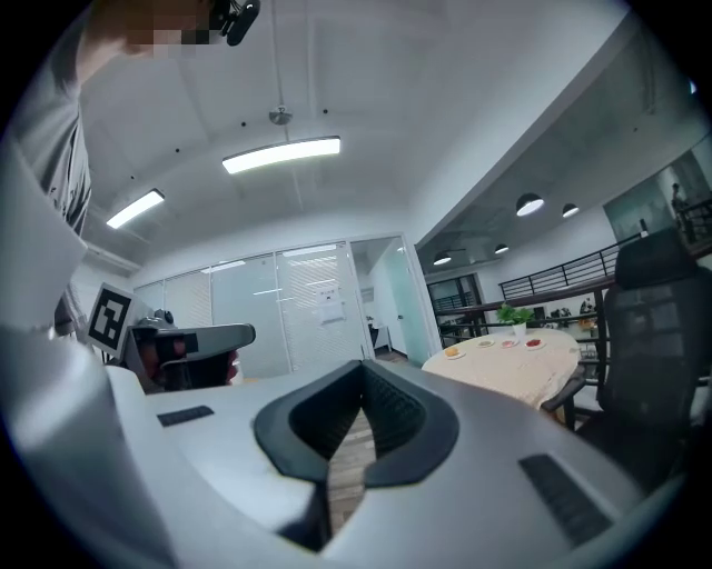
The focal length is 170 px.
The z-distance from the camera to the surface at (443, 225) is 7 ft.
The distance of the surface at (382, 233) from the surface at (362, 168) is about 4 ft.
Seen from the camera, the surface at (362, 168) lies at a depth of 9 ft.
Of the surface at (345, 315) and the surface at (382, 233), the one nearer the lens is the surface at (345, 315).
